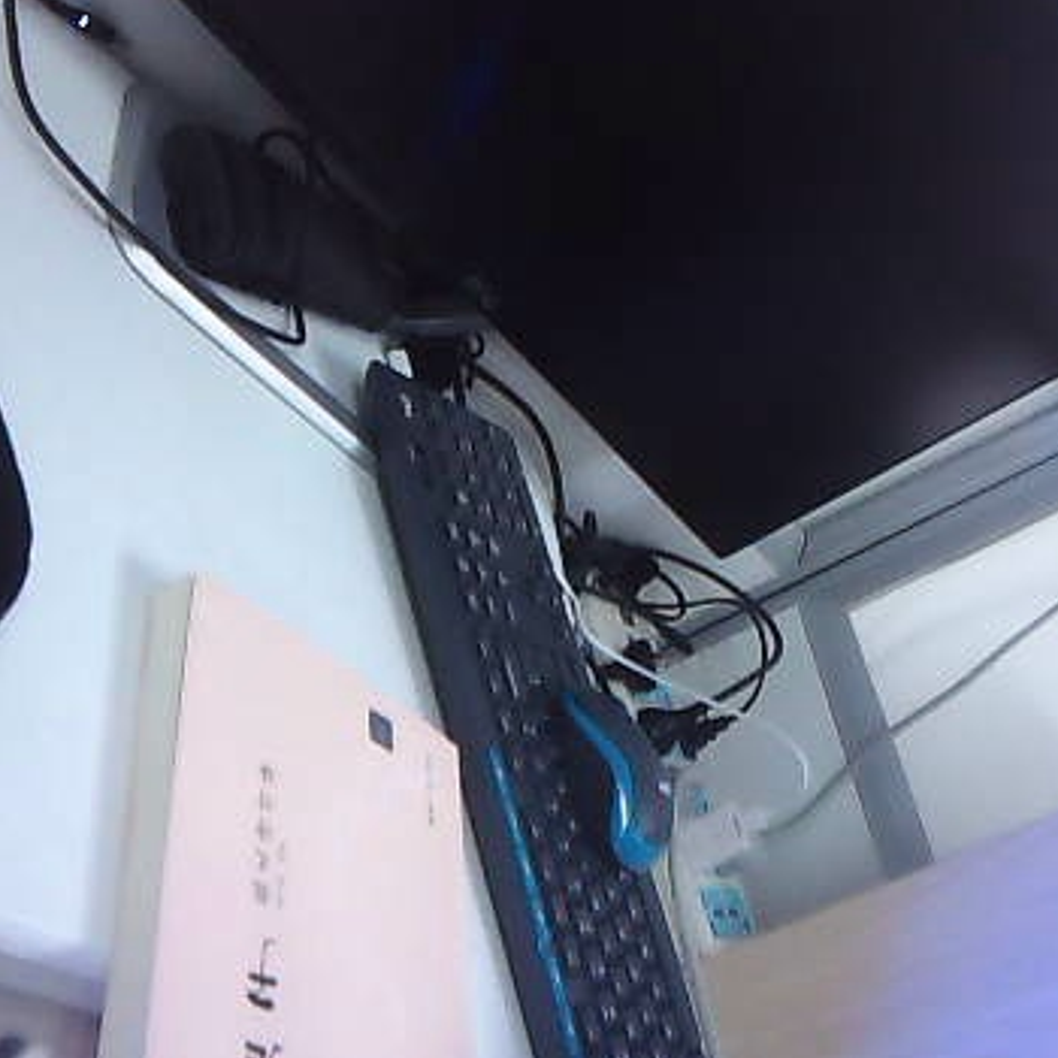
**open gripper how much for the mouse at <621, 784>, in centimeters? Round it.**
About 5 centimeters, judging by the image.

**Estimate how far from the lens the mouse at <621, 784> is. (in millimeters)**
About 665 millimeters.

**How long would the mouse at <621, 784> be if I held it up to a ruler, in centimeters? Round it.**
I'd put the mouse at <621, 784> at 9 centimeters.

